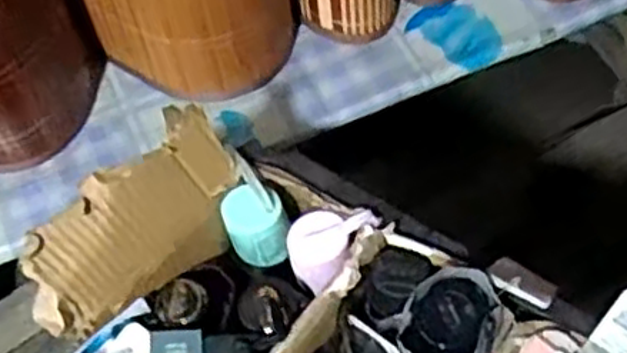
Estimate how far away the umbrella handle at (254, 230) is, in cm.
57.6
